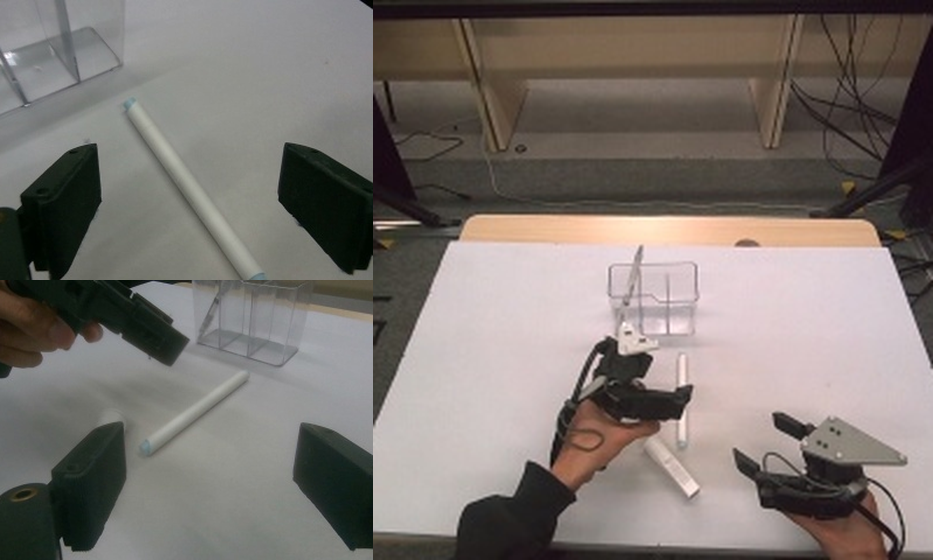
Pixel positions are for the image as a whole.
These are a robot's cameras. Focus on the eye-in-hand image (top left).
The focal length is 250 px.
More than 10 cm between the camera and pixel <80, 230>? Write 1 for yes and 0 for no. 0
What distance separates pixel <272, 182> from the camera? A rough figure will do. 19 cm
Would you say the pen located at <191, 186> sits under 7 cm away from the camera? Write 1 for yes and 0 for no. 0
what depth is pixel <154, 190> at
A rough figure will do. 17 cm
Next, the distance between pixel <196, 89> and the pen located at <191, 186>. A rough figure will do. 9 cm
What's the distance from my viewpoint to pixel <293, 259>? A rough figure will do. 16 cm
